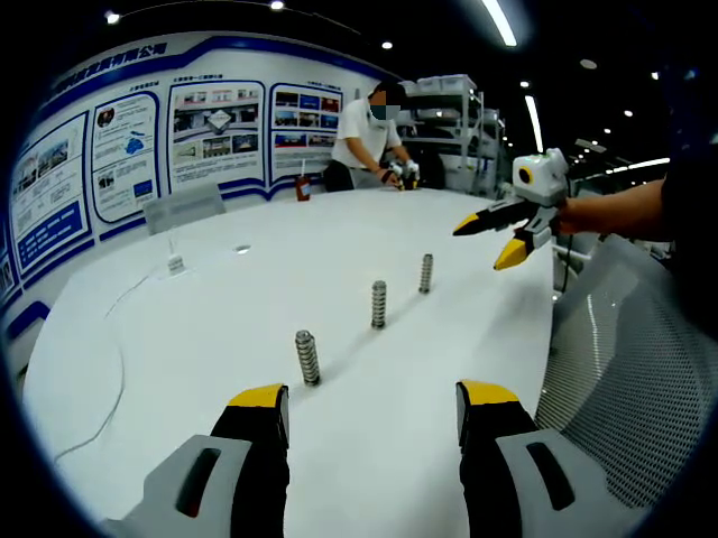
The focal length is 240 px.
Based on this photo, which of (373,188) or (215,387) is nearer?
(215,387)

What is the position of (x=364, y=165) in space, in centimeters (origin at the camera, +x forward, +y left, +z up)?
(133.5, 1.6, 66.8)

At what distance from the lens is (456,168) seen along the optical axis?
7.034ft

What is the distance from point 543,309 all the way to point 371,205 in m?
0.766

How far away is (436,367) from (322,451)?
135mm

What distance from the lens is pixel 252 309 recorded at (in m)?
0.292

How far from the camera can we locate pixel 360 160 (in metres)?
1.323

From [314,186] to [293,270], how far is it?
7.883ft

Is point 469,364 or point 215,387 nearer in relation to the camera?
point 215,387

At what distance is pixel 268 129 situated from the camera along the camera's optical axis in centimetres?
184.9

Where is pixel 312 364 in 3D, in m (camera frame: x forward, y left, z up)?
(0.188, 0.046, -0.076)

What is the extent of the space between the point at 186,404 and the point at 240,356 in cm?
8.2

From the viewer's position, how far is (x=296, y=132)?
6.837 feet

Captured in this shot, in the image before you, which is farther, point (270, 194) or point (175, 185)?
point (270, 194)

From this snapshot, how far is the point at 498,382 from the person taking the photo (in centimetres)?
19.1

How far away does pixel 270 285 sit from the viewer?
0.352m

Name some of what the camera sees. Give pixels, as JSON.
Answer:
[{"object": "mesh chair", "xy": [628, 371]}]

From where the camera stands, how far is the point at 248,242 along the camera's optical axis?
1.752ft
